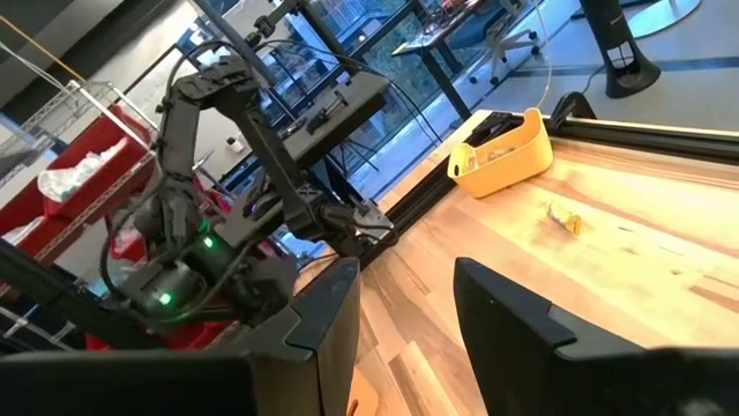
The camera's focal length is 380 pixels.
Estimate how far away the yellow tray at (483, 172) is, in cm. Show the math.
Real size ≈ 14.2 cm
Opposite edges: (456, 181), (546, 134)
Apparent size = √((546 - 456)² + (181 - 134)²) = 102 px
Depth = focal length · real size / apparent size = 380 · 14.2 / 102 = 52.9 cm
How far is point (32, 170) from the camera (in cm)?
206.9
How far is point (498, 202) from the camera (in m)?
0.564
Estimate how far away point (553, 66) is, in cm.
276.9
